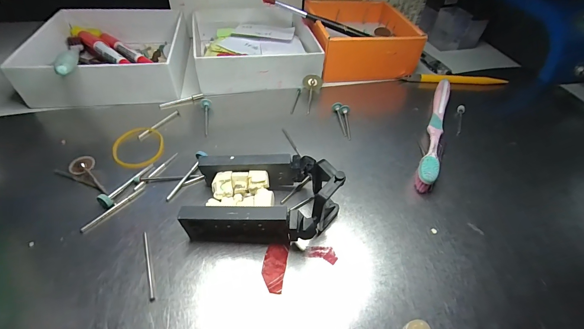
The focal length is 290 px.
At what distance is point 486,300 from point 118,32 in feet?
1.47

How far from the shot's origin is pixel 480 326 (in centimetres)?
16.0

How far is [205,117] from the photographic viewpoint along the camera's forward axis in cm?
27.4

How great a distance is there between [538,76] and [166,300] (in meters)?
0.48

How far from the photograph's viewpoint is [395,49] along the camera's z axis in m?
0.32

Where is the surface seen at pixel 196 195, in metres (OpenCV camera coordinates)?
(-0.070, 0.023, 0.214)

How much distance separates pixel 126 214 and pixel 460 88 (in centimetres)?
36.3

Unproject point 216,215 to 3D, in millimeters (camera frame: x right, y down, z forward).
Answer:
(-43, 29, 169)

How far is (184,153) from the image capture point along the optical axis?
241 mm

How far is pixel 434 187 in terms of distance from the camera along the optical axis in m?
0.22

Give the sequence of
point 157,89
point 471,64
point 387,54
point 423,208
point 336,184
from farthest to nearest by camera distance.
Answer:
point 471,64 > point 387,54 > point 157,89 > point 423,208 > point 336,184

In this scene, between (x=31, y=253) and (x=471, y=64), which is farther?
(x=471, y=64)

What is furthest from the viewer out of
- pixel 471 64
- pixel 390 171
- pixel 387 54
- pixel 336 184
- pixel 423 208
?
pixel 471 64

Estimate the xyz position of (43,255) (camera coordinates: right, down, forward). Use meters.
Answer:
(-0.197, 0.072, 0.240)

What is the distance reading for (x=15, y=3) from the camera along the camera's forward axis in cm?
46.8

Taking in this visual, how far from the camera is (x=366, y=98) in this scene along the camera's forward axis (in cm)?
32.3

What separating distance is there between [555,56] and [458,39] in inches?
4.69

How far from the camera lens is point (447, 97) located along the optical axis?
29.5 cm

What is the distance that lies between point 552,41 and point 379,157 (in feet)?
0.96

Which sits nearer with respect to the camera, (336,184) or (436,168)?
(336,184)

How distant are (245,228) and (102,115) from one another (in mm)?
204

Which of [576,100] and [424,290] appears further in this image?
[576,100]

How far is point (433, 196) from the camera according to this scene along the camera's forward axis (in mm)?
219
